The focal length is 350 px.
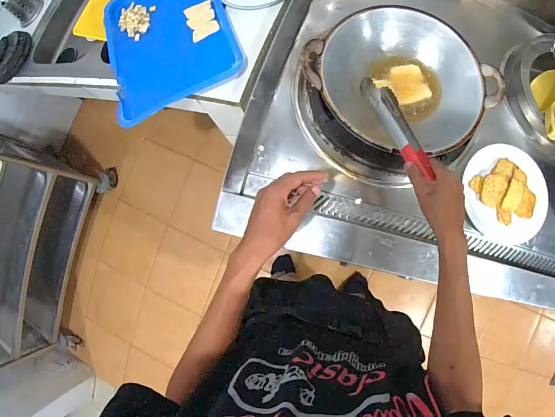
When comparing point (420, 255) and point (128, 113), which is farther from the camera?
point (128, 113)

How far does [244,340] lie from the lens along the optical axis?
392mm

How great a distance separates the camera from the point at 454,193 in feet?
1.448

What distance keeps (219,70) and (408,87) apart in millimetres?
426

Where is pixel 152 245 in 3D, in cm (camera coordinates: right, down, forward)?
(-55.9, 14.6, 147.0)

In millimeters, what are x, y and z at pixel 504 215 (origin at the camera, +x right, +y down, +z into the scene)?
(477, 7, 629)

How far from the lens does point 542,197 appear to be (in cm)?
62.4

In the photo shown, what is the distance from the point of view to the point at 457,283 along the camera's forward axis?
39.1cm

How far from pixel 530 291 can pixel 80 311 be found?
1813 mm

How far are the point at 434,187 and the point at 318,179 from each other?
0.537ft

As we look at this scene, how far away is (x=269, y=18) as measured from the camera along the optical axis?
776 mm

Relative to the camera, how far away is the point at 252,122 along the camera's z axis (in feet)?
2.259

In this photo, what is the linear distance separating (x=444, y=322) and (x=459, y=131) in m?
0.392

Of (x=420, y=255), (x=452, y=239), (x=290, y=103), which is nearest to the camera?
(x=452, y=239)

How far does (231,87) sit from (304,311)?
533mm

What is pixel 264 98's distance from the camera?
27.48 inches

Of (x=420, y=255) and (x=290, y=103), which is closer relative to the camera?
(x=420, y=255)

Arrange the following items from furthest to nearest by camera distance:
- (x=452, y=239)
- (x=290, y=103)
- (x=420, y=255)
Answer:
(x=290, y=103)
(x=420, y=255)
(x=452, y=239)

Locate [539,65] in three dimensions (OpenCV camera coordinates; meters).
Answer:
(0.658, -0.415, 0.679)

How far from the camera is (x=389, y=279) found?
1.305m

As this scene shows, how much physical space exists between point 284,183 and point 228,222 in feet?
0.757

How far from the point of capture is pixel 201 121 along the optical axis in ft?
4.988
